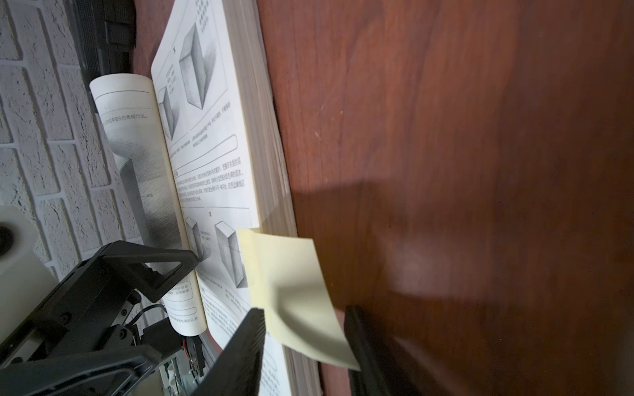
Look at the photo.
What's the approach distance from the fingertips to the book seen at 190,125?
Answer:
Estimated 100 millimeters.
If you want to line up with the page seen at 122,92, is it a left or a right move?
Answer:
Left, judging by the image.
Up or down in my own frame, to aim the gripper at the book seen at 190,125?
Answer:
To aim directly at the book seen at 190,125, the end effector must shift, in its own frame, up.
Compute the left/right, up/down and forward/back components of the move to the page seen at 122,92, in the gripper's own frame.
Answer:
You'd move 171 millimeters left, 75 millimeters up and 157 millimeters forward.
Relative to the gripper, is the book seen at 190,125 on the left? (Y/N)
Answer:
Y
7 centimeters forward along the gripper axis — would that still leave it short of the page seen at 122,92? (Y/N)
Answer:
Y
